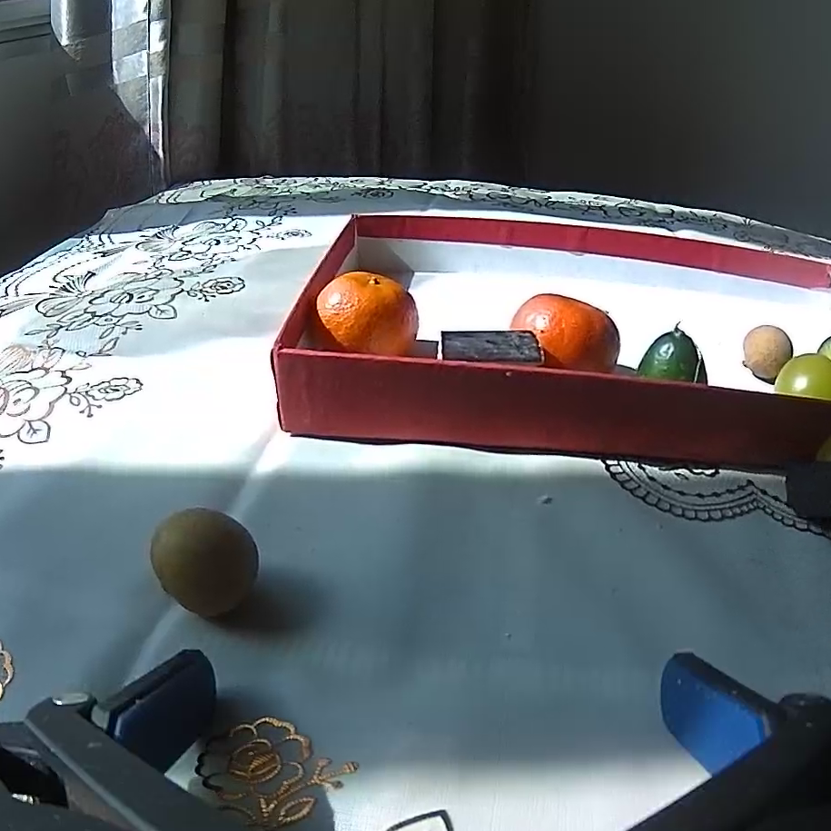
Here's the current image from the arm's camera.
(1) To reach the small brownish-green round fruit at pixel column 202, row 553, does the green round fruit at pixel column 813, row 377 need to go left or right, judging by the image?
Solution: left
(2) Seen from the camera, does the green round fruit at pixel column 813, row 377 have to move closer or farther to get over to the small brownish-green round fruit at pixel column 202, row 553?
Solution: closer
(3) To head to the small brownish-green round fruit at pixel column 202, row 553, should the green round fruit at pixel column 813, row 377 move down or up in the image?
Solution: down
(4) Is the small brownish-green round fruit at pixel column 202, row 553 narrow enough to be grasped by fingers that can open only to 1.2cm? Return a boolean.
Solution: false
